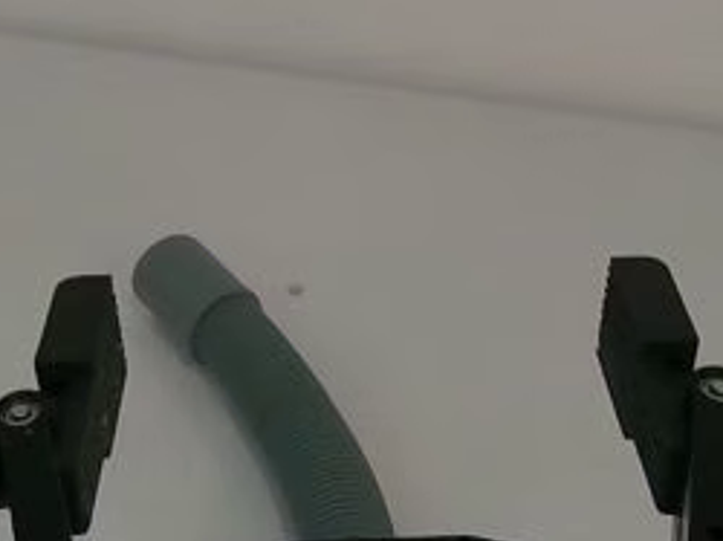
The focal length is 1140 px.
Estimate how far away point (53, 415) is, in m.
0.154
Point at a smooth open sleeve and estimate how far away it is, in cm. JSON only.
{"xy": [189, 284], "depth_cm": 32.8}
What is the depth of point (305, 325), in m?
0.352
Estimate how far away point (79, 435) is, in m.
0.155
